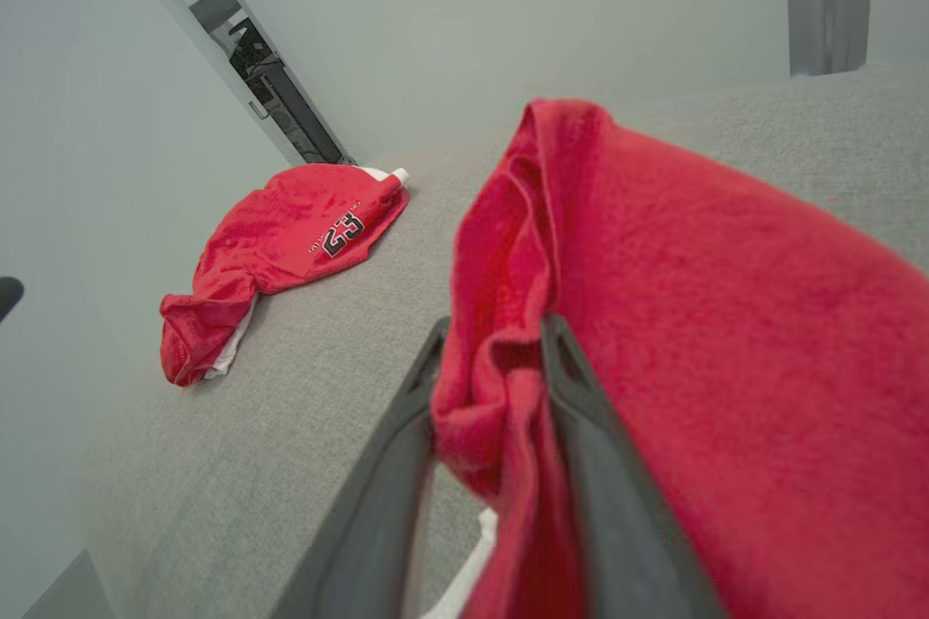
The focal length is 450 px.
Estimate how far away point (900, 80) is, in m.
0.237
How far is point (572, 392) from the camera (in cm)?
7.8
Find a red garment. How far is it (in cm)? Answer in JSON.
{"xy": [297, 232], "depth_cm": 46.3}
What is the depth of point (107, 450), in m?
0.362
